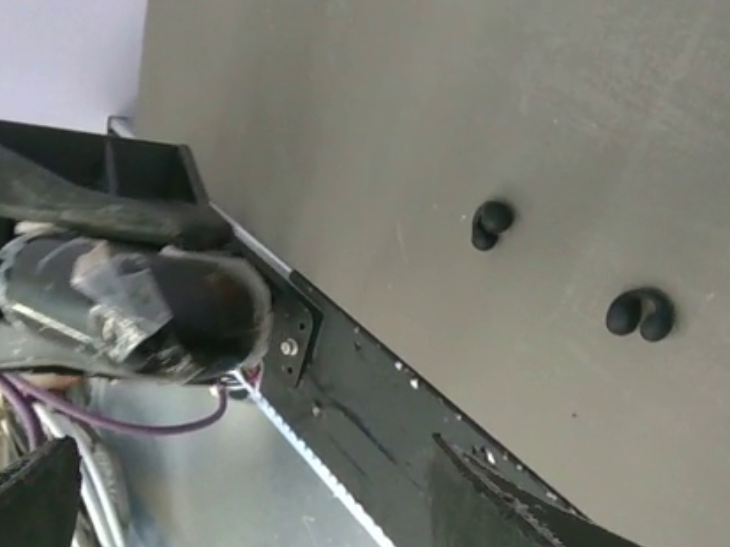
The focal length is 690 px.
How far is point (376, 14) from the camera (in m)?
0.42
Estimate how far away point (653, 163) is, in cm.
29.7
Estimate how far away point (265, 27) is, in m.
0.51
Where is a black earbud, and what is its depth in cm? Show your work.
Location: (644, 311)
Edge pixels: (640, 288), (640, 334)
Apparent size = 334 - 288 = 46 px
True size ≈ 2.1 cm
Distance from the camera = focal length × true size / apparent size = 690 × 2.1 / 46 = 31.5 cm
